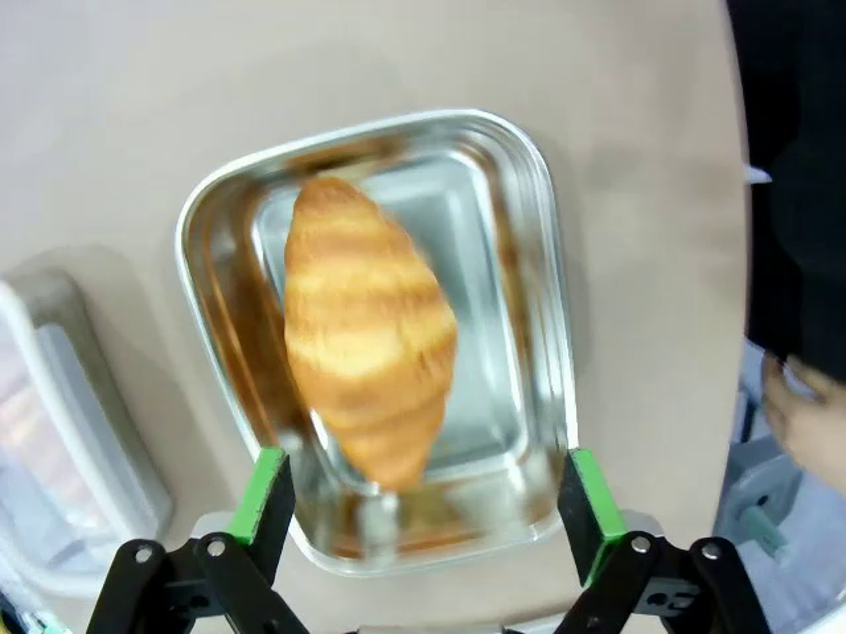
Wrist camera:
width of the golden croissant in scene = 6.7 cm
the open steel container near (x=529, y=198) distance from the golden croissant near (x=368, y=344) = 7.6 cm
